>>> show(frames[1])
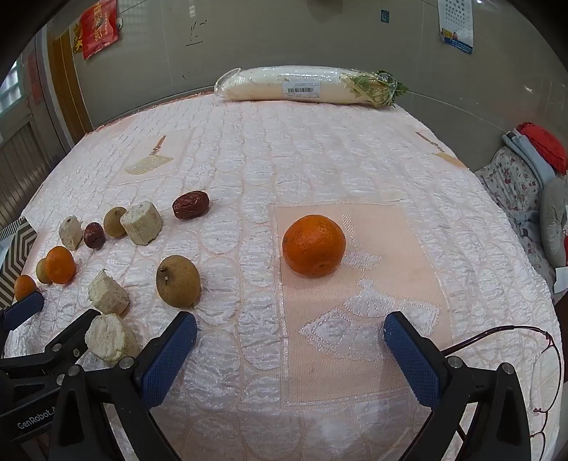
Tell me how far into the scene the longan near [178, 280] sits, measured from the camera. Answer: 10.3 cm
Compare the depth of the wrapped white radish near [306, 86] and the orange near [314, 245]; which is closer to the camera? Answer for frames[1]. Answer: the orange
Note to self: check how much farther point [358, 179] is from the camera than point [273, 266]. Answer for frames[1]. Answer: 5.7 cm
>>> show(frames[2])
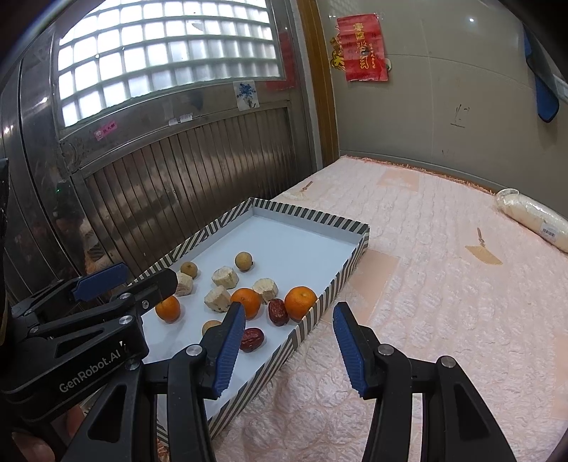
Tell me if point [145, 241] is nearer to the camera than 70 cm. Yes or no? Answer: yes
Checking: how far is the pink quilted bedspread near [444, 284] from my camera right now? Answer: 21.8 cm
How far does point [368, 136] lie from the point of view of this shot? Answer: 69.2 cm
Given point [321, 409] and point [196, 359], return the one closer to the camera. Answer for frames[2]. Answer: point [196, 359]
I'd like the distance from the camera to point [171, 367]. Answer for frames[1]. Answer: 7.1 cm
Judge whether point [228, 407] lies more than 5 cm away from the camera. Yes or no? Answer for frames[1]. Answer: yes
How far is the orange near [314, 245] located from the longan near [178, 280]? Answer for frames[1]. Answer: 7.2 cm
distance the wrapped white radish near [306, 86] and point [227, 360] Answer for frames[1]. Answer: 37.6 cm
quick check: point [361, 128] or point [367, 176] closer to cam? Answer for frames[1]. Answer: point [367, 176]
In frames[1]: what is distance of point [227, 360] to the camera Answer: 9.5 cm
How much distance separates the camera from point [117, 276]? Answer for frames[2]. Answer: 14.6 cm
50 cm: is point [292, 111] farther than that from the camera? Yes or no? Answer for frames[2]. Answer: yes
